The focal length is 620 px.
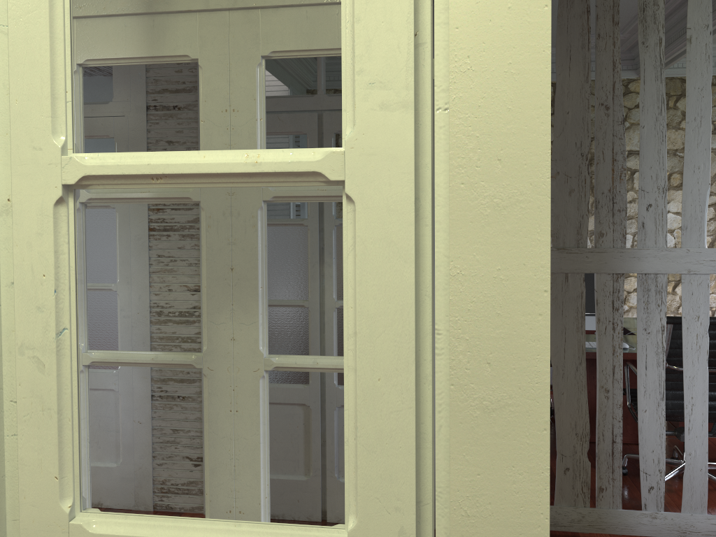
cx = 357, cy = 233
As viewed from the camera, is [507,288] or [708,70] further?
[708,70]

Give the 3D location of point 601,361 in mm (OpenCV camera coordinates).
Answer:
(1162, 610, 2953)

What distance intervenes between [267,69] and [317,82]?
0.27 m

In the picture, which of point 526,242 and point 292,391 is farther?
point 292,391

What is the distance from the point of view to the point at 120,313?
3.26m

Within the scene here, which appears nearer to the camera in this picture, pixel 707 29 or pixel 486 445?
pixel 486 445

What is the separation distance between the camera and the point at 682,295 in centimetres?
289

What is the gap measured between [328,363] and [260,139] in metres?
0.60

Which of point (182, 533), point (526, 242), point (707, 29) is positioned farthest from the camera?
point (707, 29)

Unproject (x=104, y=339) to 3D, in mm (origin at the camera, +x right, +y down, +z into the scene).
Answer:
(-1349, 562, 3295)

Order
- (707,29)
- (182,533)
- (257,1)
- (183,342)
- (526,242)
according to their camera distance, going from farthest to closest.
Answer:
1. (183,342)
2. (707,29)
3. (257,1)
4. (182,533)
5. (526,242)

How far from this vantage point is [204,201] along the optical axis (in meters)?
1.60

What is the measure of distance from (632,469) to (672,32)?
312 centimetres

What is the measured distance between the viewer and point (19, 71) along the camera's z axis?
73 cm

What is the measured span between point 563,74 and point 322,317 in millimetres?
1660

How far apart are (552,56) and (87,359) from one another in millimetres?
5020

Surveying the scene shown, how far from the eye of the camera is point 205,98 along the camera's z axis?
1.59m

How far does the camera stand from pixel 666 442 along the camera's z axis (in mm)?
4199

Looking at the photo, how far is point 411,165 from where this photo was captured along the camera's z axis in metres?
0.67

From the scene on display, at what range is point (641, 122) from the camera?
2.90m

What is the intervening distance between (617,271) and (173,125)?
232 cm

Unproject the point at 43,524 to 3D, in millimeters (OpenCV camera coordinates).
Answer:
(-380, 350, 748)

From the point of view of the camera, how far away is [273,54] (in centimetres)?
157
